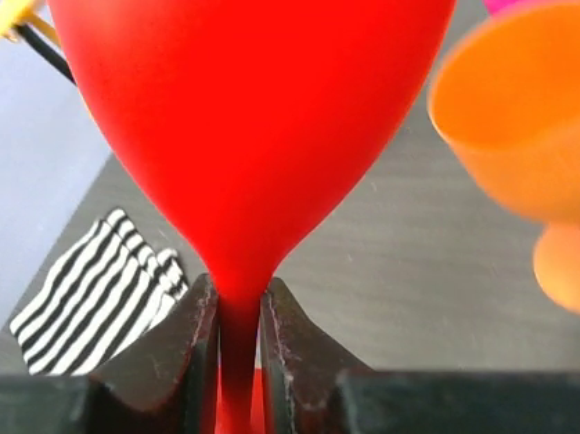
[INFO] lens-to-point <375, 354> distance (inches): 15
[INFO] camera depth of point <93, 145> (inches): 34
[INFO] dist point <312, 21> to point <451, 306> (inches): 13
[INFO] point <449, 219> to point <375, 354> straight line (inches): 5
[INFO] closer: point <451, 306> or point <312, 21>: point <312, 21>
